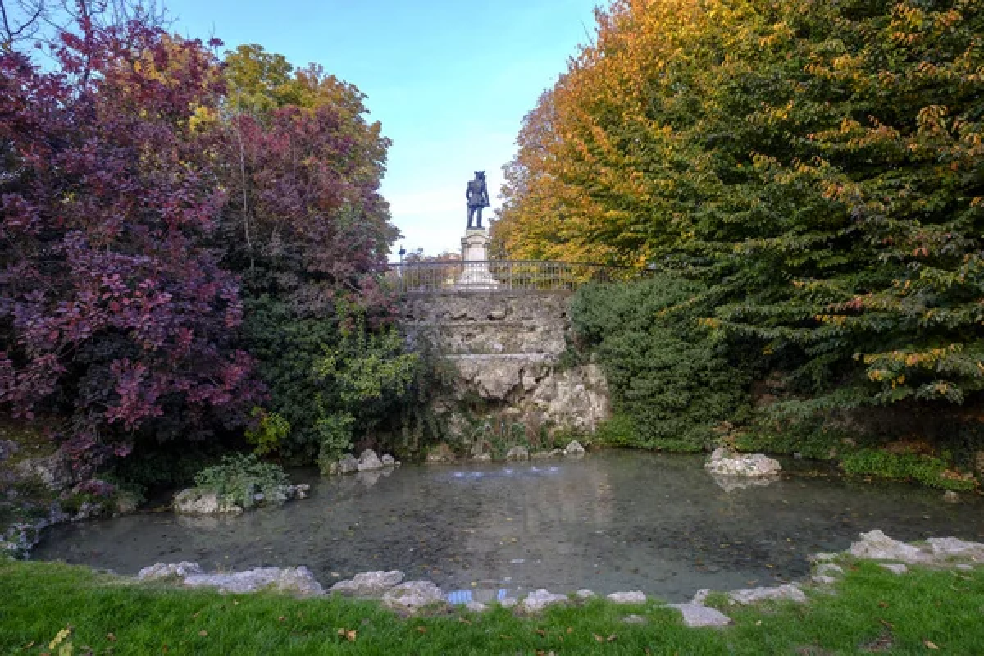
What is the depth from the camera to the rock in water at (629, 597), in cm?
433.6
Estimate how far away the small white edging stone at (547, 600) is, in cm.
417.6
